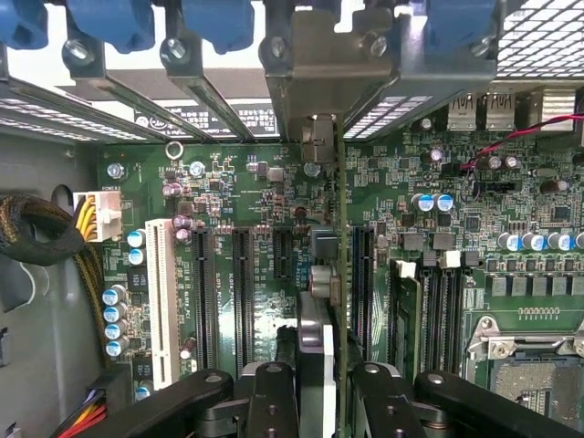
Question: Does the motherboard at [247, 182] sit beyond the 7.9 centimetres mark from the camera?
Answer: yes

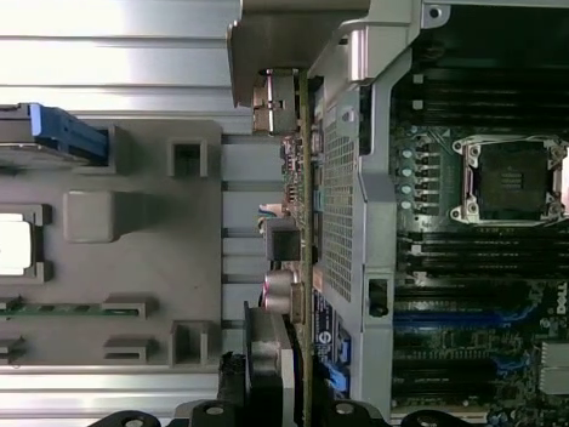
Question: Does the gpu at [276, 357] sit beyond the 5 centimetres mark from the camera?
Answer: yes

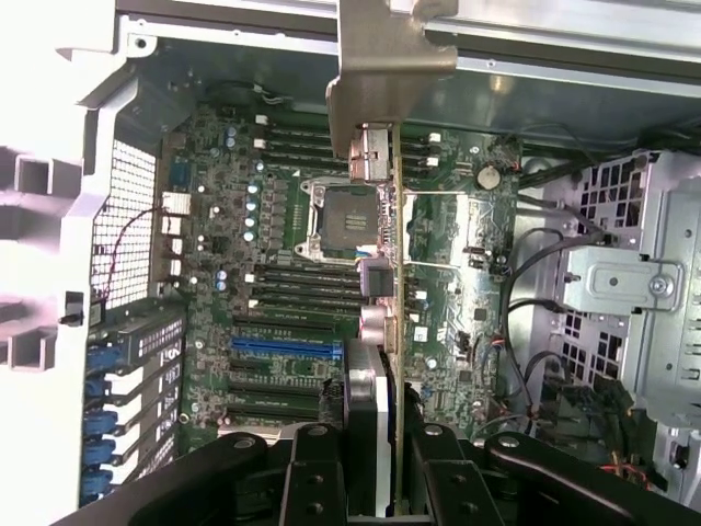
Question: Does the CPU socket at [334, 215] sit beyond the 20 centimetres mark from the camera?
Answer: yes

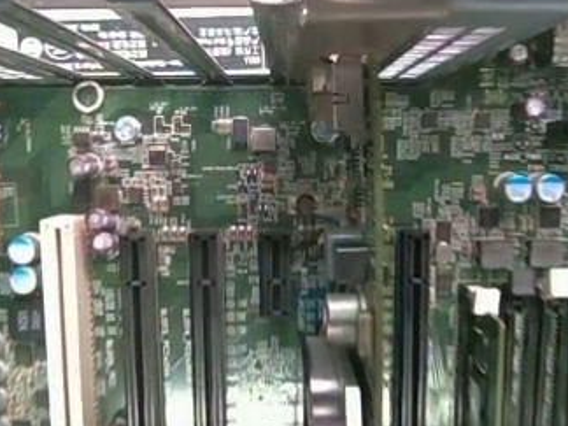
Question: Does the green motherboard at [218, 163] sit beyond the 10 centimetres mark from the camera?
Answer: yes

